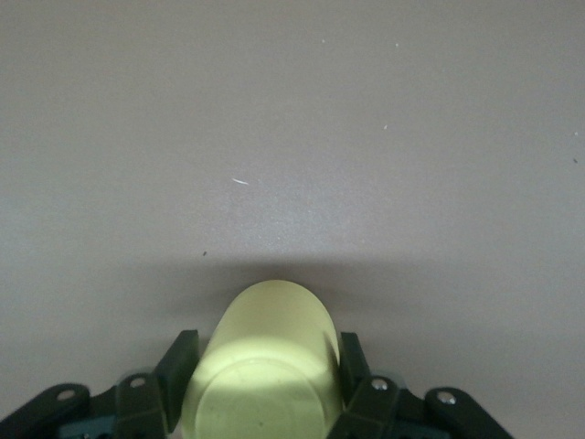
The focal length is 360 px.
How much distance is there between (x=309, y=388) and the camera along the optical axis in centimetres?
11.8

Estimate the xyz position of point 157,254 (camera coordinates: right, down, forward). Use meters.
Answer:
(-0.081, 0.020, 0.208)

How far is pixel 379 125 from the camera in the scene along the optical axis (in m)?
0.21

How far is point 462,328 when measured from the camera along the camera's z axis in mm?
203

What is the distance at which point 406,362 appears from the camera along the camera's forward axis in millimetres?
201

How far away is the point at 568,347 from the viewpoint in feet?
0.66

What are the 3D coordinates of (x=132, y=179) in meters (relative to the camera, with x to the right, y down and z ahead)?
(-0.097, -0.025, 0.212)

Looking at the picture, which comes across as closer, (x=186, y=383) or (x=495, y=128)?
(x=186, y=383)

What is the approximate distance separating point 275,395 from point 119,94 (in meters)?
0.20

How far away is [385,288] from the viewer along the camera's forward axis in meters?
0.20

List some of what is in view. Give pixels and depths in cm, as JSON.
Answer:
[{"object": "yellow cup", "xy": [265, 367], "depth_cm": 11.9}]

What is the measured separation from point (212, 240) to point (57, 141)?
0.11 meters

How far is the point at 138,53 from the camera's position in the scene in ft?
0.71

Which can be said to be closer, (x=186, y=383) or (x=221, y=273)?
(x=186, y=383)

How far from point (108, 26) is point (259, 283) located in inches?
7.30

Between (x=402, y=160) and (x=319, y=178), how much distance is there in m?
0.05

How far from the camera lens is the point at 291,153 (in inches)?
8.35
